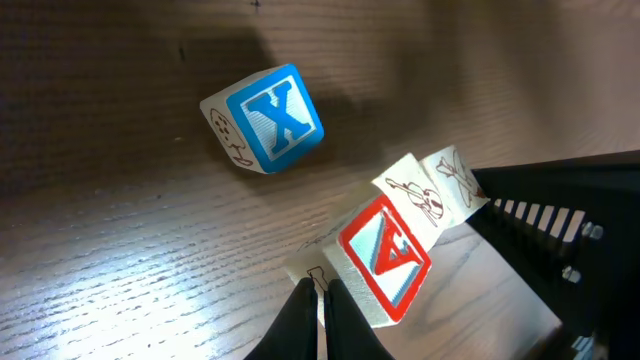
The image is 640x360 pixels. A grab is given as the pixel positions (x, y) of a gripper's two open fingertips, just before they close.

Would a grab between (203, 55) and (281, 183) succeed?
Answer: Yes

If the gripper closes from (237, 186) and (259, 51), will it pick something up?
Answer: Yes

